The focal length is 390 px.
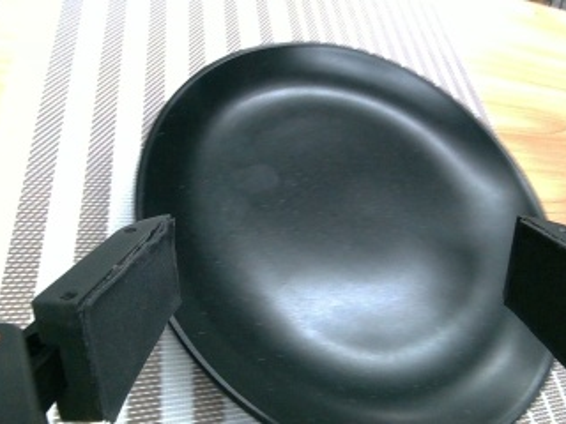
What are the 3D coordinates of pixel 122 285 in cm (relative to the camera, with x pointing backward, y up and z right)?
(-7.1, -1.3, -2.9)

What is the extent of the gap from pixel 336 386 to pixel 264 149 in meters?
0.117

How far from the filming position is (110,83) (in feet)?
0.662

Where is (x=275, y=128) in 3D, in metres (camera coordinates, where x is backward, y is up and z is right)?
(-0.207, 0.045, -0.004)

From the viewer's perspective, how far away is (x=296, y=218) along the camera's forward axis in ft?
0.624

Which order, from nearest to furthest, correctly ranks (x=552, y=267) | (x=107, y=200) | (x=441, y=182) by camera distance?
1. (x=552, y=267)
2. (x=107, y=200)
3. (x=441, y=182)

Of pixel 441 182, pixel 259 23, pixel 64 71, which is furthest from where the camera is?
pixel 259 23

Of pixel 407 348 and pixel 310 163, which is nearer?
pixel 407 348

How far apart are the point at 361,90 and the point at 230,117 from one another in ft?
0.280

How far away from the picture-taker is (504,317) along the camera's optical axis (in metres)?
0.183

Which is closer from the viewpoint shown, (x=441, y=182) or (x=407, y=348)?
(x=407, y=348)

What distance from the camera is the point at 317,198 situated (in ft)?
0.650

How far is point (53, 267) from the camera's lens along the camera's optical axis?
0.507ft

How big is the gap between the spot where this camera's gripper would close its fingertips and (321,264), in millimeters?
74

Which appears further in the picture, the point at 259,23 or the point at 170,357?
the point at 259,23

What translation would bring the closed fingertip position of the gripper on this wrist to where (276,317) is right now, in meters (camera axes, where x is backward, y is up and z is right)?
(-0.055, -0.038, -0.020)

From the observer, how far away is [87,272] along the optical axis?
2.72 inches

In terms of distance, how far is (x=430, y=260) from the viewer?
202 millimetres

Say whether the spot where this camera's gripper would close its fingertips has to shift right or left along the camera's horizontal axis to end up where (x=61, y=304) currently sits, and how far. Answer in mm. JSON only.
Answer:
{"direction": "left", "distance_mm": 51}

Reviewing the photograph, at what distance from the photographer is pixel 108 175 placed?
0.584 ft

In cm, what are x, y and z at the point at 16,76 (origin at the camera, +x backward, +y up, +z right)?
(-18.9, 6.4, -12.6)

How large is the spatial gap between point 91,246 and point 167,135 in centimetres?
5.6

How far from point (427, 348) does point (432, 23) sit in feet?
0.906

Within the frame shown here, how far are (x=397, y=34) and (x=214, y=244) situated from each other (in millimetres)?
234

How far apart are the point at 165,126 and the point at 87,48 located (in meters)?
0.083

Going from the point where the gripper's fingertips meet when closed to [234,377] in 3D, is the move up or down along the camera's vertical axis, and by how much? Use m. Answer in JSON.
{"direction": "down", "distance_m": 0.048}

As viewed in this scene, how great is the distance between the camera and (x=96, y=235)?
0.164 metres
